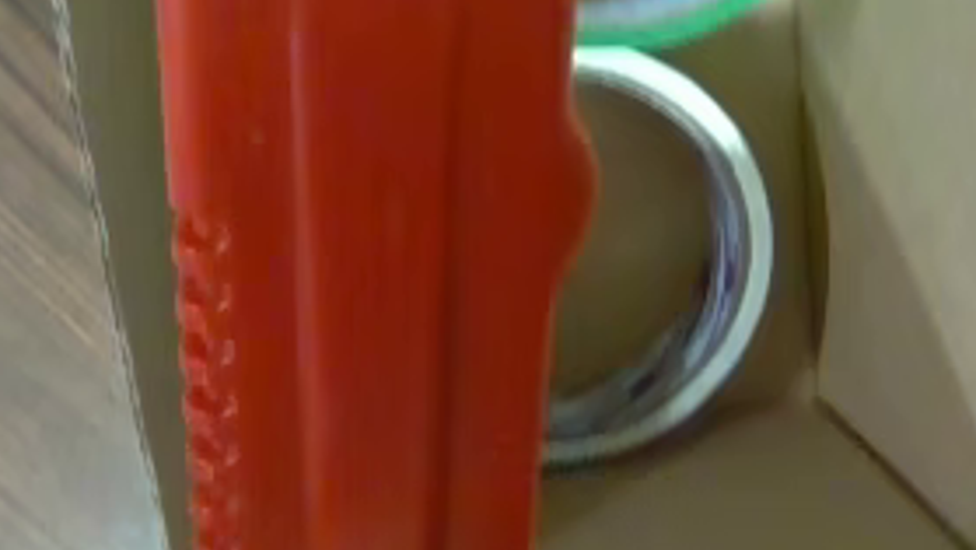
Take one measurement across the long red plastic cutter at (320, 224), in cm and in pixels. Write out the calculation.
True size ≈ 2.5 cm
Edges: (176, 224), (582, 224)
Size in pixels = 582 - 176 = 406 px
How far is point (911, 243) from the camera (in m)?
0.212
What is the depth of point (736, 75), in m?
0.252
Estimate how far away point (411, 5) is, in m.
0.064
